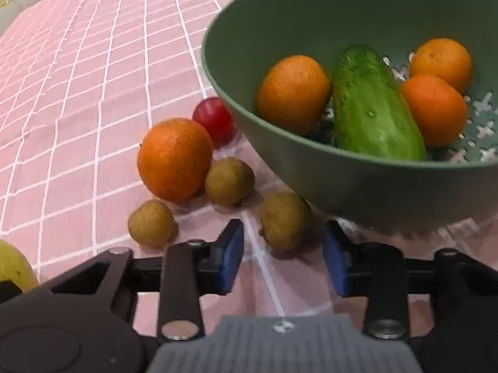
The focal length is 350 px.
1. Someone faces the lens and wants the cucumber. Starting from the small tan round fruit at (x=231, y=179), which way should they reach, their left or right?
left
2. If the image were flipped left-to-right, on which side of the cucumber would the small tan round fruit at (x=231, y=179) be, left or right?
right
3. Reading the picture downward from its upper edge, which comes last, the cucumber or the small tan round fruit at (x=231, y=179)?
the small tan round fruit
